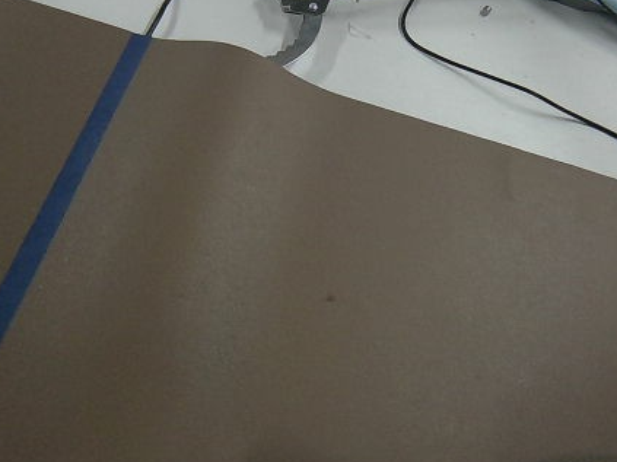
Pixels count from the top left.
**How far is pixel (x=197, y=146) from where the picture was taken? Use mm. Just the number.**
317

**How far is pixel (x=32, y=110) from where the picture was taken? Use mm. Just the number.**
308

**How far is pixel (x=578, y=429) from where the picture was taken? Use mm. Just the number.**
285

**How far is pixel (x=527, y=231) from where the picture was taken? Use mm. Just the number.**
333

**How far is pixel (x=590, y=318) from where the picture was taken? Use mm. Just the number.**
315

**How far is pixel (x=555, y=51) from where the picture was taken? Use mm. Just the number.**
578

